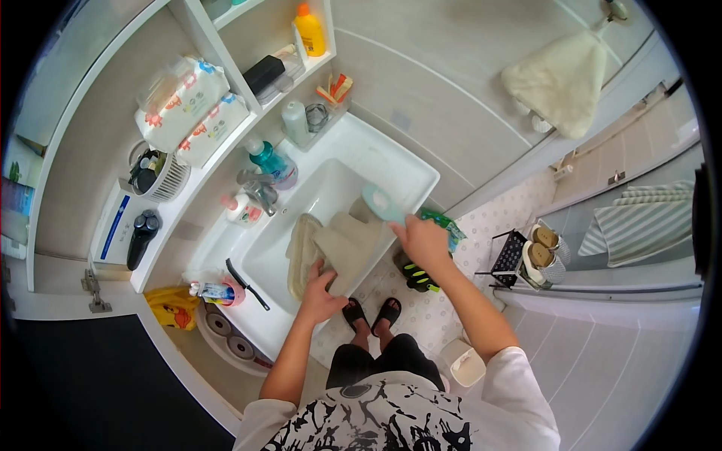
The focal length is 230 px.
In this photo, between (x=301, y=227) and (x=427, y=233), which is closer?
(x=427, y=233)

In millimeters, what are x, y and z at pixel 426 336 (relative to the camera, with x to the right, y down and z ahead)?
(480, 782, 1368)

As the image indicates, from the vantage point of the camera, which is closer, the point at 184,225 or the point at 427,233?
the point at 427,233

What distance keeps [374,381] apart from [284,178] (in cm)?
63.9

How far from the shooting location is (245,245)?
72.7 centimetres

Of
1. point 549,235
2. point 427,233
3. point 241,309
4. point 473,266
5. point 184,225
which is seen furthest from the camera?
point 473,266

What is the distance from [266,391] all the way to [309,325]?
182 millimetres

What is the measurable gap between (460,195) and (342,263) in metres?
0.533

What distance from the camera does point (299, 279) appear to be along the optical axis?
698 millimetres

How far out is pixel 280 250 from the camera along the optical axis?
80.8 cm

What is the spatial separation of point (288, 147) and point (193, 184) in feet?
1.249

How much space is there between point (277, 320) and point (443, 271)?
0.531 metres

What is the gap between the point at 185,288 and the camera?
0.639 metres

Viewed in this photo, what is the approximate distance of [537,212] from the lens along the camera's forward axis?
1531 millimetres

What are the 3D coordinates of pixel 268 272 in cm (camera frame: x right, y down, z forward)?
(-31.4, 18.8, 78.6)

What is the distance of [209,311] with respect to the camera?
72.6 centimetres

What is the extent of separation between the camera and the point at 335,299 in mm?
467

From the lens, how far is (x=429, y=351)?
1352 mm

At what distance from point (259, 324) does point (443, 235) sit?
60.9 centimetres

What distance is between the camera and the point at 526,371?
24.0 cm

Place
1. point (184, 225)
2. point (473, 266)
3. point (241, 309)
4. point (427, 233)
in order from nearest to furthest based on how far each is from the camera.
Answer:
1. point (427, 233)
2. point (184, 225)
3. point (241, 309)
4. point (473, 266)

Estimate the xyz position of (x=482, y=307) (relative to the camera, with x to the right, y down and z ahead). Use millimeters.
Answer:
(235, 160, 361)

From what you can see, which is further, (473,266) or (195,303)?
(473,266)
